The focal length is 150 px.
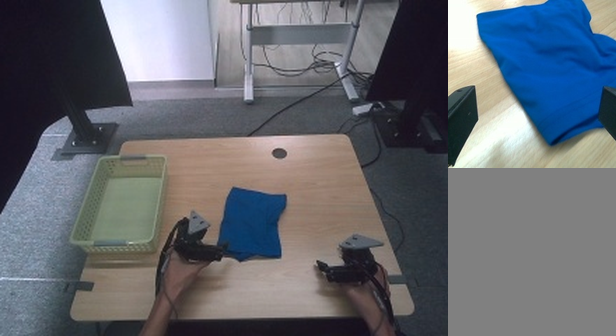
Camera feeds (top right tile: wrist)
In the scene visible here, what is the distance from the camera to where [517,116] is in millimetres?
154

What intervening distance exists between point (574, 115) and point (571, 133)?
0.051 feet

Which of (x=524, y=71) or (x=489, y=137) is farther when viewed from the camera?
(x=524, y=71)

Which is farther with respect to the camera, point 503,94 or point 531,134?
point 503,94

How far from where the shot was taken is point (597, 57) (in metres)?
0.184

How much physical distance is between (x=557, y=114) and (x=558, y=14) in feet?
0.481

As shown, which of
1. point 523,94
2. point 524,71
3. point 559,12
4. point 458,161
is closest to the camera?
point 458,161

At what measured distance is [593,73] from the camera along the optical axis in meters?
0.179

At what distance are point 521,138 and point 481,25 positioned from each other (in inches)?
6.84

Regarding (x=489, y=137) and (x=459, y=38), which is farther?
(x=459, y=38)

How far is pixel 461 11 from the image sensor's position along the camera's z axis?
254 mm

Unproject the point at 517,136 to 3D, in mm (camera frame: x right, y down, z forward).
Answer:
(-14, 49, 143)

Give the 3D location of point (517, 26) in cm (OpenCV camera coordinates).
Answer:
(-2.1, -8.4, 22.0)

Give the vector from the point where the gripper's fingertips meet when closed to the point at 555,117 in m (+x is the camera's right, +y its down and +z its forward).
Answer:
(0.016, 0.022, 0.019)

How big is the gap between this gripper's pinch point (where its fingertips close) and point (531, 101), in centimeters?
3.7

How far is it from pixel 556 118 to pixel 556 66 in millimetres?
73

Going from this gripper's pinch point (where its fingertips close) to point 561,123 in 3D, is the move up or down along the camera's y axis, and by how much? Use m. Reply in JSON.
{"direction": "down", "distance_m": 0.026}

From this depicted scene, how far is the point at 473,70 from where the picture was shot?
184 millimetres

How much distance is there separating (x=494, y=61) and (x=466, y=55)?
40mm

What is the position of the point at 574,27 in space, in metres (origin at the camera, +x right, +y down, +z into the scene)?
(0.056, -0.075, 0.201)

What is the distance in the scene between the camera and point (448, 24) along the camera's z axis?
233 mm

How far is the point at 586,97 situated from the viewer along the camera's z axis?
0.491ft

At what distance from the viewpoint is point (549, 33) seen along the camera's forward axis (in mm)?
204

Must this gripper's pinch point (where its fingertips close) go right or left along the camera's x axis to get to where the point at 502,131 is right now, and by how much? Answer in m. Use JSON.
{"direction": "left", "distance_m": 0.033}

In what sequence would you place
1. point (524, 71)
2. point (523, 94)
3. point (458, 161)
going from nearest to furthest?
point (458, 161) → point (523, 94) → point (524, 71)

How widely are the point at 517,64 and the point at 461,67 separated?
7.0 cm

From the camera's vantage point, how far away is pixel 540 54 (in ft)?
0.645
